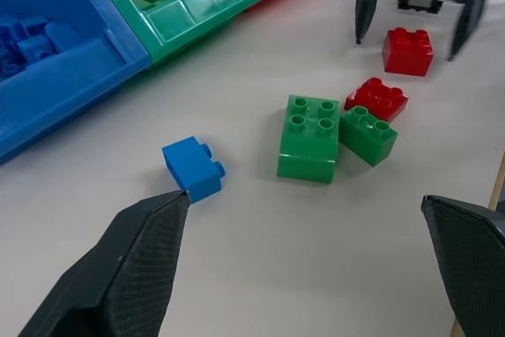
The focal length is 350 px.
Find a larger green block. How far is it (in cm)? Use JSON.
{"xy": [308, 138], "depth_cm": 19.4}
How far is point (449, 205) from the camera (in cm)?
9.1
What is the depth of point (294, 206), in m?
0.18
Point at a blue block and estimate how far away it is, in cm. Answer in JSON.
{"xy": [195, 167], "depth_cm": 18.3}
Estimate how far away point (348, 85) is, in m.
0.25
